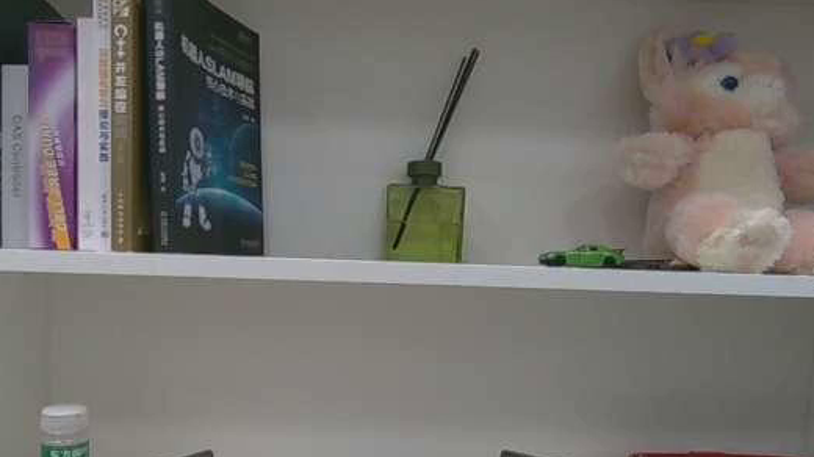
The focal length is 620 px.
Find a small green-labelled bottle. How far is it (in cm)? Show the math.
Pixel: (423, 207)
Edge pixels: (387, 209), (464, 212)
Size in the image = √((464 − 387)² + (212 − 209)²) = 77 px
Real size ≈ 8.8 cm
Depth = focal length × real size / size in the image = 620 × 8.8 / 77 = 70.9 cm
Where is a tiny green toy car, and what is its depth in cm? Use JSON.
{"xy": [586, 257], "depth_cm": 61.6}
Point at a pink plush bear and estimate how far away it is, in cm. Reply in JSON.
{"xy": [719, 172], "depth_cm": 63.5}
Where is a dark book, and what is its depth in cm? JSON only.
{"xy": [204, 82], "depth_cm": 60.5}
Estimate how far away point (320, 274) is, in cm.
50.3
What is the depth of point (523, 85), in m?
0.73
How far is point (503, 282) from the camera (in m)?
0.43
